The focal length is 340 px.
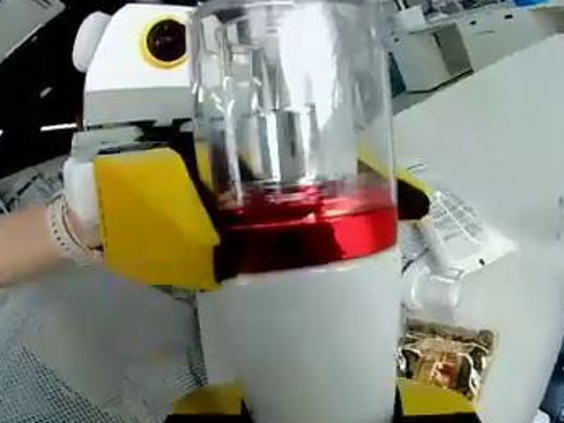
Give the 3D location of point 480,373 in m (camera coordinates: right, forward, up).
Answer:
(0.105, 0.147, -0.087)

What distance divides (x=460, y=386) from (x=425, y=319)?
0.195 ft

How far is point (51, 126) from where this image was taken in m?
4.13

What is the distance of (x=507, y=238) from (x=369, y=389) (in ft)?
0.71

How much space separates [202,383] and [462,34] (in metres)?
3.17

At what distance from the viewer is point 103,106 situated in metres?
0.14

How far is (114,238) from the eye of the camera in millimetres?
71

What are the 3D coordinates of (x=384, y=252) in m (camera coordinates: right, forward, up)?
(0.020, 0.066, -0.008)

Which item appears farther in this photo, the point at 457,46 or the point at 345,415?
the point at 457,46

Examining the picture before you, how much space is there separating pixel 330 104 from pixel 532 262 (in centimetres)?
21.1

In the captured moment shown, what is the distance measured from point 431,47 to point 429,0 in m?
2.05

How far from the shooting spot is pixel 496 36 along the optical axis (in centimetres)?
206.3

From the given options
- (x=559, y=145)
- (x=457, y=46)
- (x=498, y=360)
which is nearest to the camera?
(x=498, y=360)

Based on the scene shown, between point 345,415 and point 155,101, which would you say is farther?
point 155,101

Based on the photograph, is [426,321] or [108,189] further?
[426,321]

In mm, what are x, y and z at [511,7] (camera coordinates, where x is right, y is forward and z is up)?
(1631, 1796, 1580)

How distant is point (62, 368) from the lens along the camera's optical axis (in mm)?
211

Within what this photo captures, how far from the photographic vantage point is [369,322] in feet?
0.21

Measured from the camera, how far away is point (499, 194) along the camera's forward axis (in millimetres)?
269

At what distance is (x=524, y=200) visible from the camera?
24.3 centimetres

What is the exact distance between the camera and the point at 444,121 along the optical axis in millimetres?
485

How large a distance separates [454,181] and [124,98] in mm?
314

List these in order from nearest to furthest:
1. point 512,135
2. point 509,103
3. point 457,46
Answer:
point 512,135, point 509,103, point 457,46
